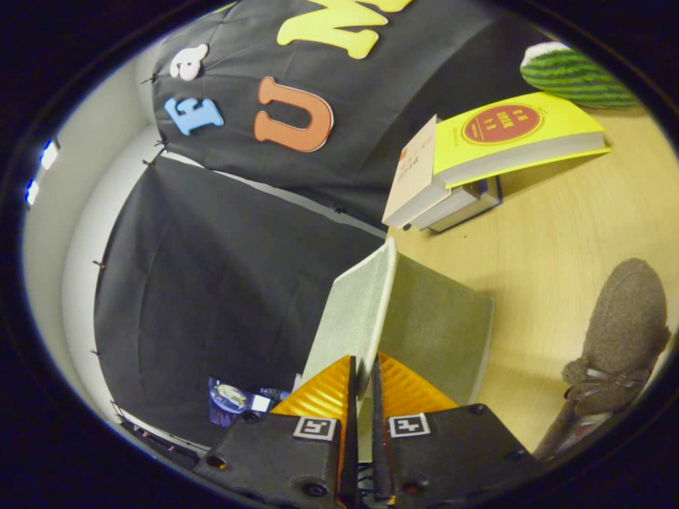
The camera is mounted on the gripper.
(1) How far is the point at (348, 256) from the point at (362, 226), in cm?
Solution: 18.0
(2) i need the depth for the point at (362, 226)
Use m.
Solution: 1.065
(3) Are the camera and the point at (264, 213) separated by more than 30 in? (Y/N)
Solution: Y.
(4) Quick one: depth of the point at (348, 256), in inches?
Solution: 40.3
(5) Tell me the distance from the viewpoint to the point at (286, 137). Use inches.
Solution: 29.5
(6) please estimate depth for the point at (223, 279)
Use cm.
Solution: 102.9
